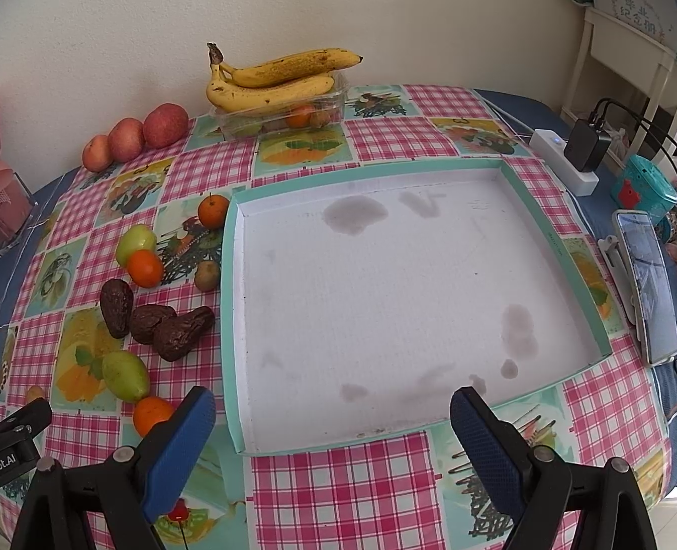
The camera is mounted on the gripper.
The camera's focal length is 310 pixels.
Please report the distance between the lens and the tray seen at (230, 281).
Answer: Approximately 9.3 in.
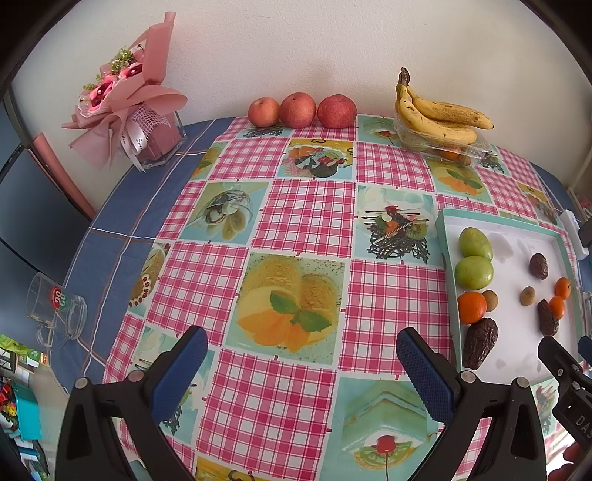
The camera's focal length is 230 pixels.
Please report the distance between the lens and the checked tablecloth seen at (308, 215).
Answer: Approximately 11.7 in.
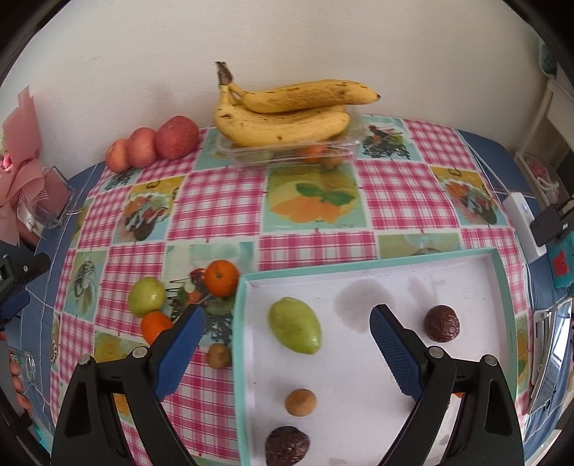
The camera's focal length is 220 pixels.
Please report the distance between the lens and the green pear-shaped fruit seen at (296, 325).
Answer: Approximately 6.5 in.
